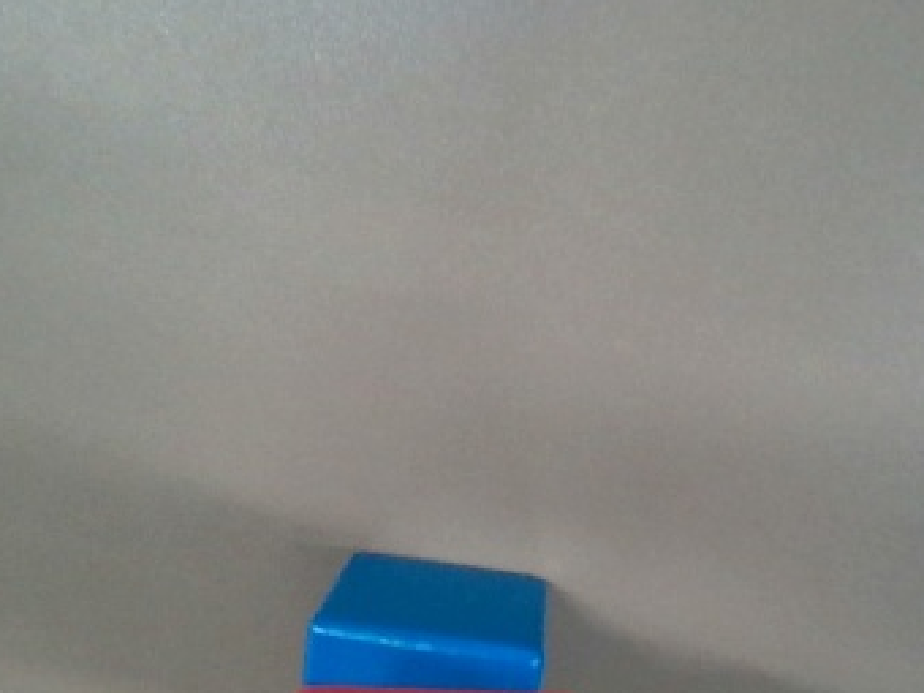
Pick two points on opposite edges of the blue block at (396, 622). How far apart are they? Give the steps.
Physical size ~ 5.1 cm
Edges: (312, 620), (546, 626)
Apparent size = sqrt((546 - 312)**2 + (626 - 620)**2) = 234 px
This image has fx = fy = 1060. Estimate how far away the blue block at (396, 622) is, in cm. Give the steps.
Distance from the camera = focal length * physical size / apparent size = 1060 * 5.1 / 234 = 23.1 cm
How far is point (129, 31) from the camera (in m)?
0.23
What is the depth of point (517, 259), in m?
0.24
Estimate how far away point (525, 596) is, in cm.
25.1
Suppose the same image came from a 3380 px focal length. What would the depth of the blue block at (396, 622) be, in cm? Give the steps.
Distance from the camera = focal length * physical size / apparent size = 3380 * 5.1 / 234 = 73.7 cm
